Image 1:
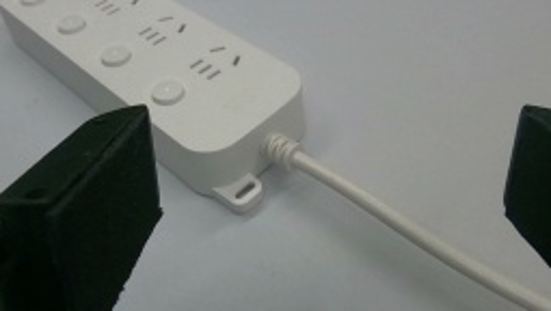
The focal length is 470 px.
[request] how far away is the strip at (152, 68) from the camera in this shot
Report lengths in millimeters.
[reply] 235 millimetres
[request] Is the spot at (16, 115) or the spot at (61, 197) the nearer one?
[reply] The spot at (61, 197)
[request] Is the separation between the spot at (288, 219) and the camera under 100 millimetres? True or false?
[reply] False
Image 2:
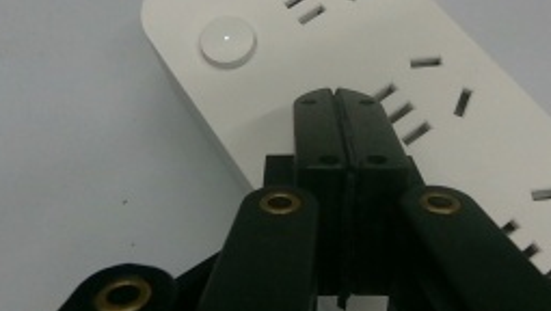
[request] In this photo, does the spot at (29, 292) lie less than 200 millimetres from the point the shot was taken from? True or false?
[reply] True
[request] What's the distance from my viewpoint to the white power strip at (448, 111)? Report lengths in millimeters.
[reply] 111 millimetres
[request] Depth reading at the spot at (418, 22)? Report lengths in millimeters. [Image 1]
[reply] 298 millimetres
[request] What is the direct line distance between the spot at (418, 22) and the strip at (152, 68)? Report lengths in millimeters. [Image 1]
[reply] 171 millimetres
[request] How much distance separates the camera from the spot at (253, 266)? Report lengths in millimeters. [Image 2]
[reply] 63 millimetres
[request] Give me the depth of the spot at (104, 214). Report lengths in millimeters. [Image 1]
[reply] 84 millimetres
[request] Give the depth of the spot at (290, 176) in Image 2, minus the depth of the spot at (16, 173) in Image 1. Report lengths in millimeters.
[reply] -142 millimetres
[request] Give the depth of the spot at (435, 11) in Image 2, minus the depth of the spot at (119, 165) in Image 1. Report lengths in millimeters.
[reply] 31 millimetres
